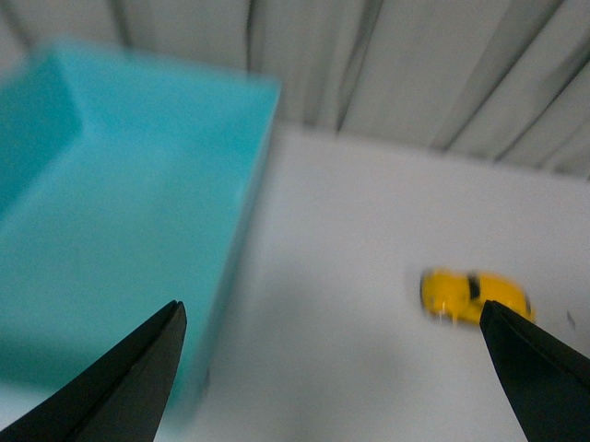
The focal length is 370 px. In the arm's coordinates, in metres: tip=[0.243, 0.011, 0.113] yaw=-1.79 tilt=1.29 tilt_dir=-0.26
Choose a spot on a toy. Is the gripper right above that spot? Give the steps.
Toy: at (472, 295)
Spot straight below the gripper: below the image
Offset right in the image: about 0.174 m
Offset up in the image: about 0.125 m
Image right, in the arm's axes = (cos(yaw), sin(yaw)) = (cos(-1.79), sin(-1.79)) = (-0.217, -0.976)
Image up, in the arm's axes = (-sin(yaw), cos(yaw)) = (0.976, -0.217)
Move = offset right * image right + offset up * image up = 0.174 * (-0.217, -0.976) + 0.125 * (0.976, -0.217) = (0.084, -0.197) m
New position = tip + move = (0.243, 0.011) + (0.084, -0.197) = (0.327, -0.186) m
Distance to move = sqrt(0.084^2 + (-0.197)^2) = 0.214 m
Lined up (within 0.02 m)? 0.214 >= 0.02, so no
